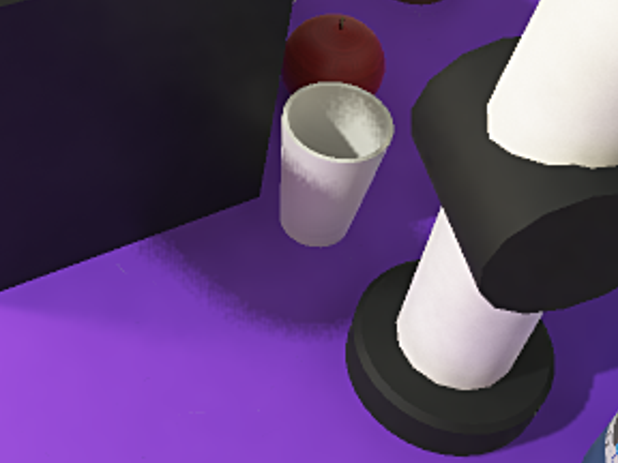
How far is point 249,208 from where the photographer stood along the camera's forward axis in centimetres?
67.0

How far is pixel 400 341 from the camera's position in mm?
579

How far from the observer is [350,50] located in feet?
2.243

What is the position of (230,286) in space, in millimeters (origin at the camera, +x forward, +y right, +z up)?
(630, -49, -34)

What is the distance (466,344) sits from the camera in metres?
0.535

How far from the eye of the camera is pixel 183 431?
566 millimetres

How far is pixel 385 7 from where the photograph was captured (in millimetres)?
819

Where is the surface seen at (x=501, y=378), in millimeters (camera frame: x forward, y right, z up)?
(578, 105, -81)

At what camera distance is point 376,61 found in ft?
2.281

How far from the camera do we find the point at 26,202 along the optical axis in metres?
0.551
